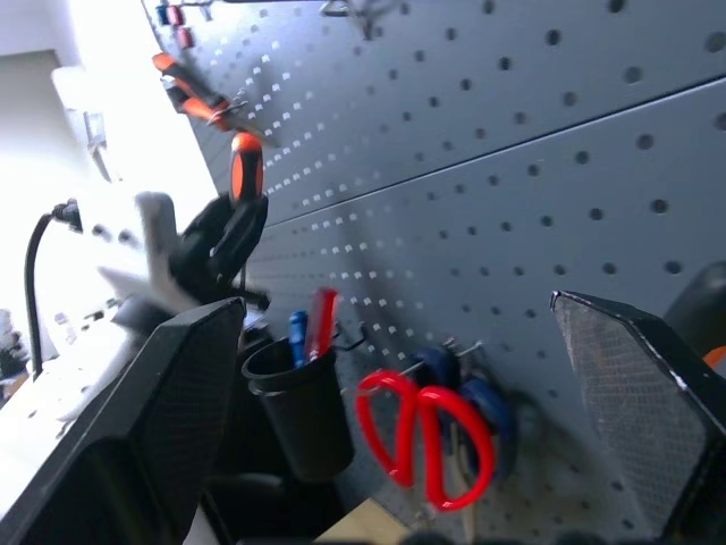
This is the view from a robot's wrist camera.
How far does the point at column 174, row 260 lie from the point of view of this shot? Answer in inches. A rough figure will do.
11
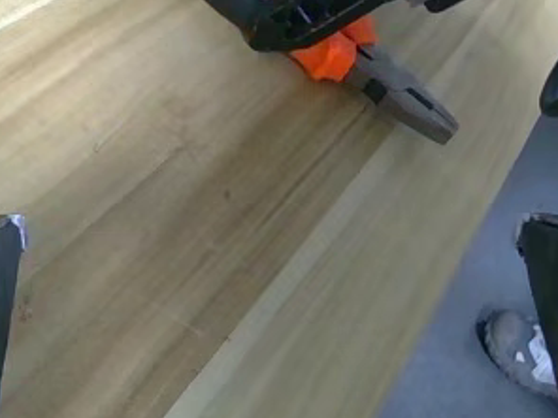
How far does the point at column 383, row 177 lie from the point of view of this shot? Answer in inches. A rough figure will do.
12
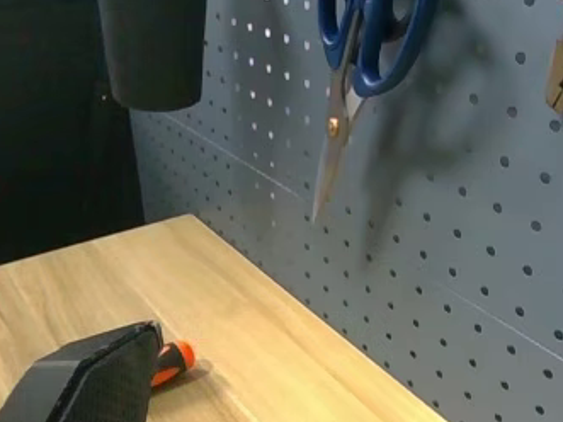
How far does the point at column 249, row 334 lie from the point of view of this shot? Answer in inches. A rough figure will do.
19
